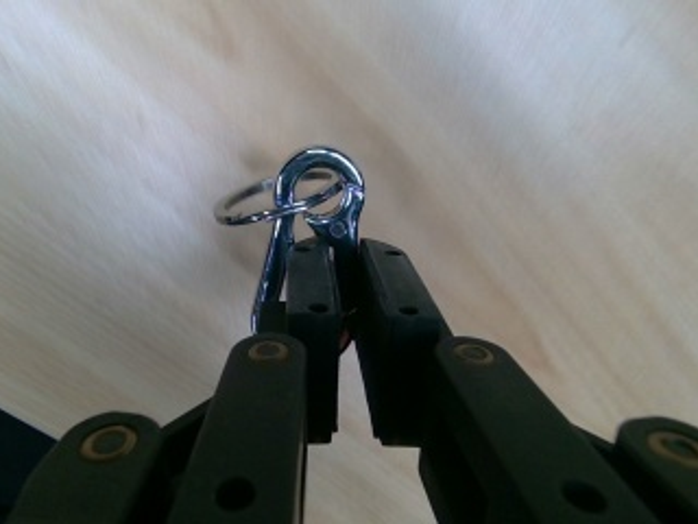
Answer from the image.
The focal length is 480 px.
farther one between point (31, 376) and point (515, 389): point (31, 376)
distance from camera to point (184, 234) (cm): 13.5
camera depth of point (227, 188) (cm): 13.2
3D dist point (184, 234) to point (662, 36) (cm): 14.3
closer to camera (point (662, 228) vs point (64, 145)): point (64, 145)
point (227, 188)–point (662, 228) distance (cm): 13.7
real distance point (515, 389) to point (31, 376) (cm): 14.9
